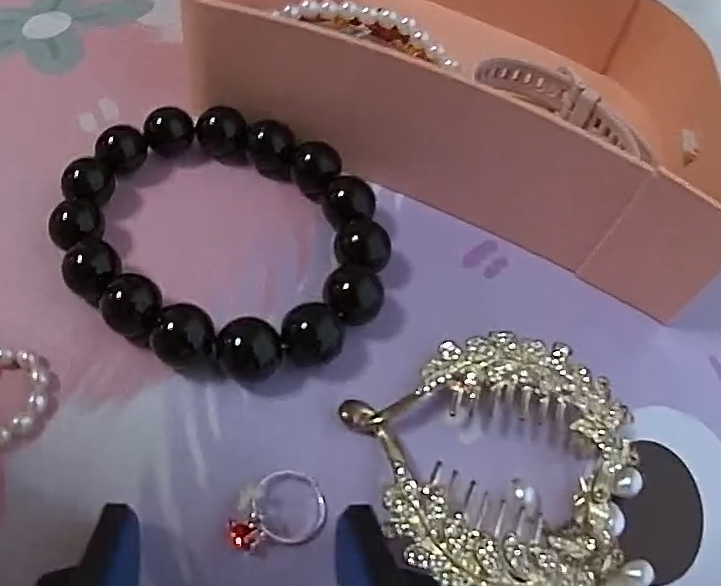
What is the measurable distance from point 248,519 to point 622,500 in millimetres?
98

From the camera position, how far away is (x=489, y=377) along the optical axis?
0.485 feet

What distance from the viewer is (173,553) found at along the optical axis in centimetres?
11.7

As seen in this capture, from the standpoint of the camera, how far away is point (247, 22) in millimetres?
153

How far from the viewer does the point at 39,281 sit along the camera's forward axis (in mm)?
147

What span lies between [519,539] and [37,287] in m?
0.13

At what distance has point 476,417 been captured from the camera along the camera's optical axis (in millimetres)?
150

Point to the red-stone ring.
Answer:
(285,509)

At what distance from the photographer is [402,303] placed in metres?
0.17

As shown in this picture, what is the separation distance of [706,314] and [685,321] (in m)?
0.01

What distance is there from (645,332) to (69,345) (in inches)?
6.61

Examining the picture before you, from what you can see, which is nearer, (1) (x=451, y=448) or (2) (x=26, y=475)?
(2) (x=26, y=475)

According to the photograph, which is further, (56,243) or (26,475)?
(56,243)

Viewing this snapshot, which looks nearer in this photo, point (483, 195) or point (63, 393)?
point (63, 393)

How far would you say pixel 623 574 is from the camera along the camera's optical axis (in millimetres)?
131

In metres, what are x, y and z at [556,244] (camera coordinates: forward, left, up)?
(0.179, -0.060, 0.015)

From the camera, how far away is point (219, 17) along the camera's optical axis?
15.5cm

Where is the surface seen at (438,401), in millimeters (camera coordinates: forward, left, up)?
(151, -20, -27)
